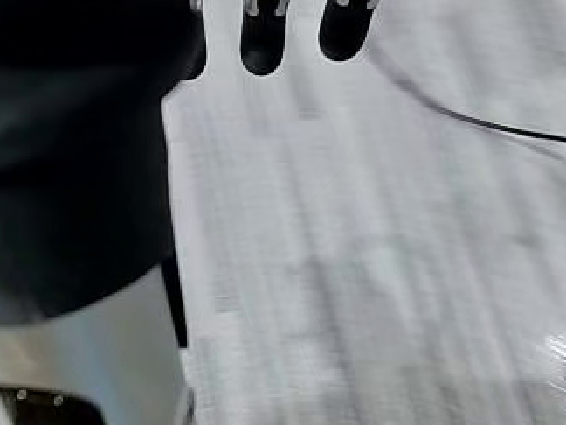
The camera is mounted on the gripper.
the spot at x=262, y=418 distance to camera	64.4 centimetres
the spot at x=509, y=79 depth from viewpoint	60.2 centimetres
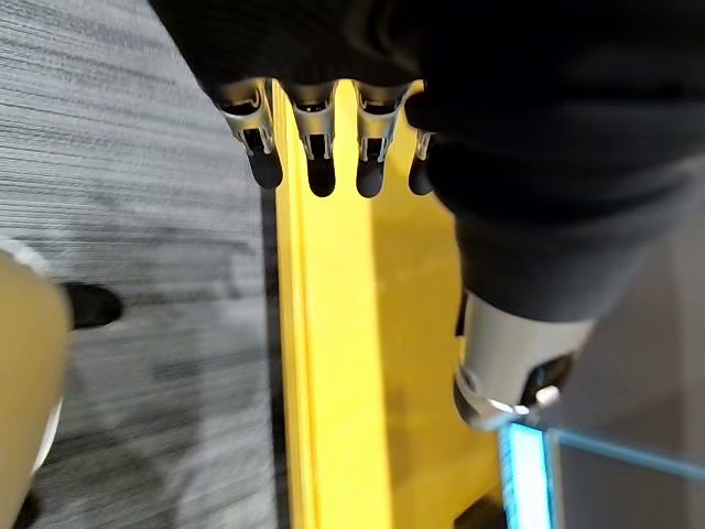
the spot at x=551, y=132 distance to camera	5.2 centimetres
the spot at x=132, y=257 depth from viewpoint	50.7 centimetres
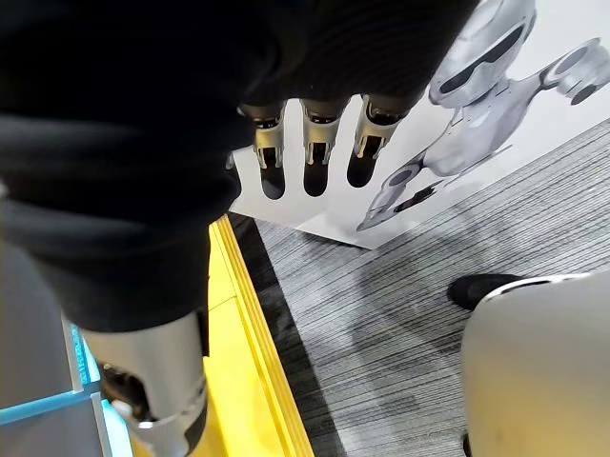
the spot at x=383, y=141 distance to camera	12.7 centimetres
the spot at x=576, y=352 depth from viewpoint	9.1 centimetres
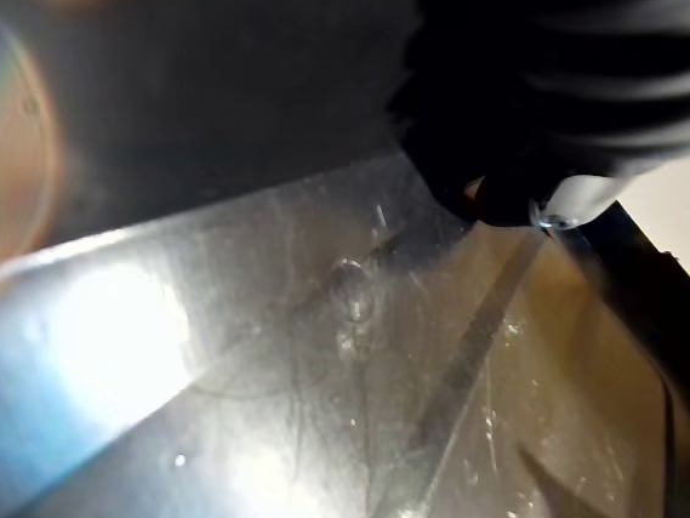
the spot at x=309, y=420 distance to camera	8.2 centimetres
the spot at x=267, y=333 depth from viewpoint	10.1 centimetres
